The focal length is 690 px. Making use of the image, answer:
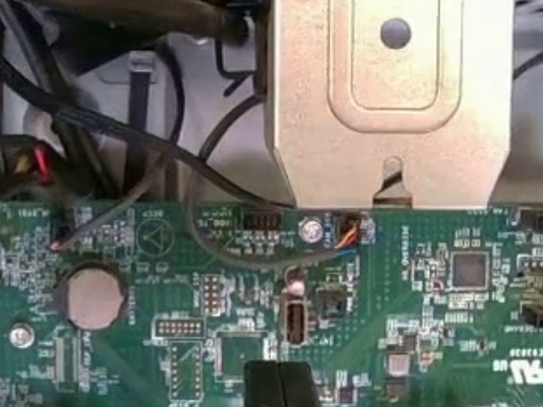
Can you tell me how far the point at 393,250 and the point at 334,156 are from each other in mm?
95

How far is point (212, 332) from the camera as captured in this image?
0.228m

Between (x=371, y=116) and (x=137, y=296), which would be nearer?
(x=371, y=116)

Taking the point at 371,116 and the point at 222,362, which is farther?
the point at 222,362

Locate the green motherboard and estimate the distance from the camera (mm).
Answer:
(194,322), 227 mm

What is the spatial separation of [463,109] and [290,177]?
1.48 inches

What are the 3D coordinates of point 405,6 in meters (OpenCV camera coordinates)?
(0.027, -0.039, 0.138)

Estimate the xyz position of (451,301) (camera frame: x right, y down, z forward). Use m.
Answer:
(0.059, 0.032, 0.231)

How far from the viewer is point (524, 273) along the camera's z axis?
23.1 centimetres

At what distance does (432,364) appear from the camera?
233 millimetres

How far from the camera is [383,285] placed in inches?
9.02

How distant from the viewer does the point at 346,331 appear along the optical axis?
0.755ft

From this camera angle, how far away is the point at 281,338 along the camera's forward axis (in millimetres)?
229

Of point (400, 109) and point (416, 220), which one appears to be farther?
point (416, 220)

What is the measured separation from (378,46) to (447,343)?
0.418 feet

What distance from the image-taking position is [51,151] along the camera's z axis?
21.4 cm

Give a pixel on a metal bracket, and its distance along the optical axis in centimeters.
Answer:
[393, 25], 13.8 centimeters

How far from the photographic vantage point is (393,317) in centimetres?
23.0

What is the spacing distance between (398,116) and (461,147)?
0.57 inches
